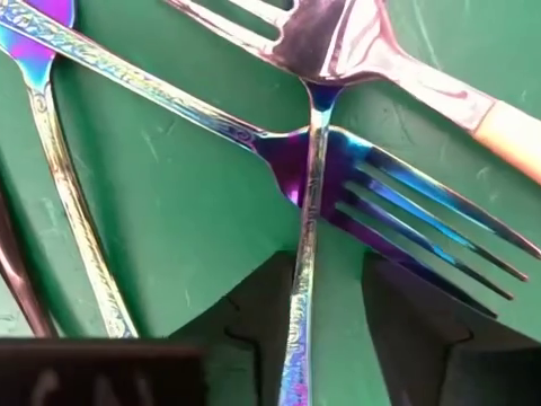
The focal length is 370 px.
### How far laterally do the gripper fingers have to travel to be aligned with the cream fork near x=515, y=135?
44 millimetres to the right

